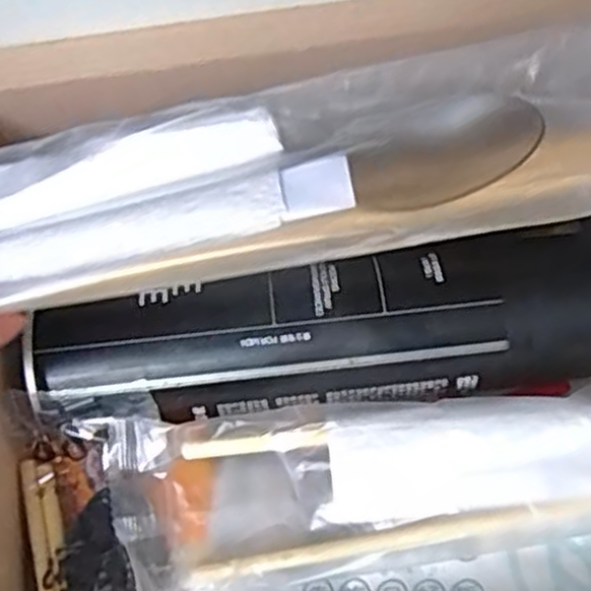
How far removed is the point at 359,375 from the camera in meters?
0.257

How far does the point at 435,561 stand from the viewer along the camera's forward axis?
24.4cm

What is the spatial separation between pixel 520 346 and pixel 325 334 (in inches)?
2.49

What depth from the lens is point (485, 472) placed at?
24.4 cm

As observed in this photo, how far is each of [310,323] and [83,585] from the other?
0.104m

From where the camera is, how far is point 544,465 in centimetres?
24.6

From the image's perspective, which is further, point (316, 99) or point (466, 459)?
point (466, 459)

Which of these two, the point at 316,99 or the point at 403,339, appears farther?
the point at 403,339

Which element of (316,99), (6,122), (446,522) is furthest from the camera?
(6,122)

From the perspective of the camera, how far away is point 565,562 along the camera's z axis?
9.45 inches

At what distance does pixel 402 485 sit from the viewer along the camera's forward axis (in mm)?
245

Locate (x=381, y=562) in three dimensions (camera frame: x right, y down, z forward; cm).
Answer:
(2.7, 8.3, 24.6)

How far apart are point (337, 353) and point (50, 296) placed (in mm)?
95

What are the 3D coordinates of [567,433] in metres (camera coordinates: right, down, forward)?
(0.086, 0.044, 0.249)

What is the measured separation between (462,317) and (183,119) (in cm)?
10.9

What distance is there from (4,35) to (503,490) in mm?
214

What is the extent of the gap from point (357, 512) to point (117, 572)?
75 mm

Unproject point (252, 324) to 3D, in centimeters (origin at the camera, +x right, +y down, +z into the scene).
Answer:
(-1.4, 0.9, 25.5)

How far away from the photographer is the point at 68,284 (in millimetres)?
194

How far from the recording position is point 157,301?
260 mm

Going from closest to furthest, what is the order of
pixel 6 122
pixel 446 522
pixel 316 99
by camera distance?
pixel 316 99 → pixel 446 522 → pixel 6 122

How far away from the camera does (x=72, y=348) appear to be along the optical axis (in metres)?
0.254

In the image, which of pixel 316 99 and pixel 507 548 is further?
pixel 507 548
